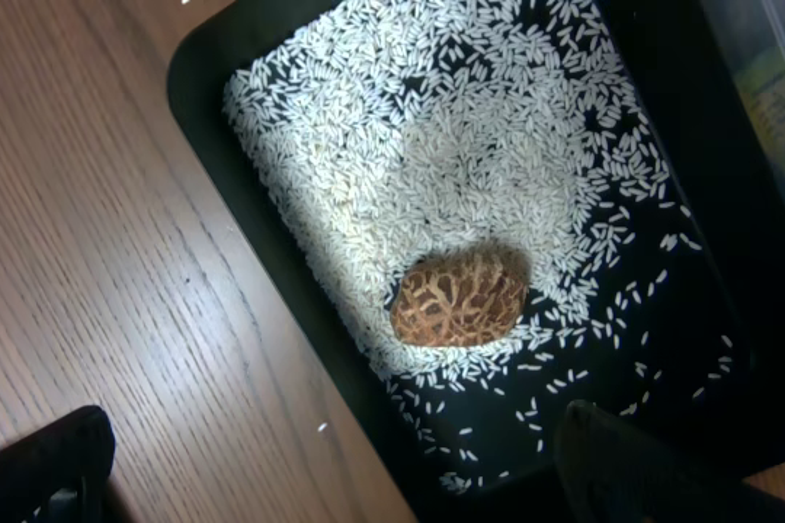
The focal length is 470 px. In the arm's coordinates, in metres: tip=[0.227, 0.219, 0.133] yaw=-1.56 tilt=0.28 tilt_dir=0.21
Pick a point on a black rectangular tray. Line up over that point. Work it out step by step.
Black rectangular tray: pixel (736, 433)
Going straight down, the gripper lands at: (349, 281)
Error right in the image ≈ 0.185 m
Error up in the image ≈ -0.068 m
Image right, in the arm's axes = (cos(yaw), sin(yaw)) = (cos(-1.56), sin(-1.56)) = (0.011, -1.000)
Image up, in the arm's axes = (-sin(yaw), cos(yaw)) = (1.000, 0.011)
Move = error right · image right + error up · image up = 0.185 · (0.011, -1.000) + (-0.068) · (1.000, 0.011) = (-0.066, -0.186) m
New position = tip + move = (0.227, 0.219) + (-0.066, -0.186) = (0.161, 0.033) m
Distance to move = √((-0.066)² + (-0.186)²) = 0.197 m
Already lined up (within 0.02 m)? 0.197 ≥ 0.02, so no
